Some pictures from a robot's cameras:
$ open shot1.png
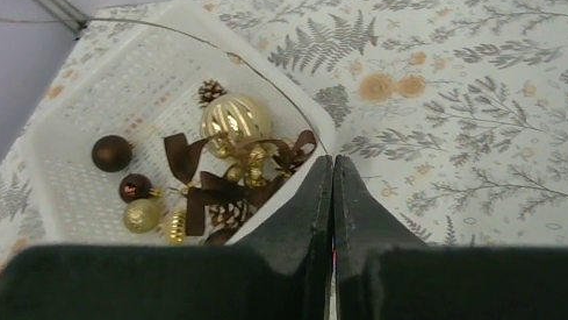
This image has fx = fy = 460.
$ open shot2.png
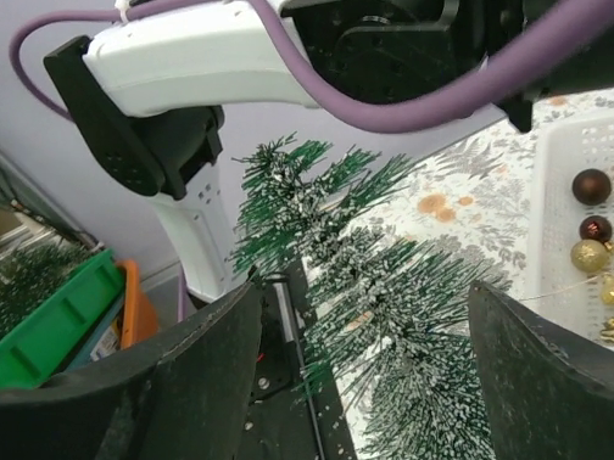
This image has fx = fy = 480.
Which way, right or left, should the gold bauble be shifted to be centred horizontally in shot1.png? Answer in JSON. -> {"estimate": "right"}
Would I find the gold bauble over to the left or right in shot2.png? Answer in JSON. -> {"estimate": "right"}
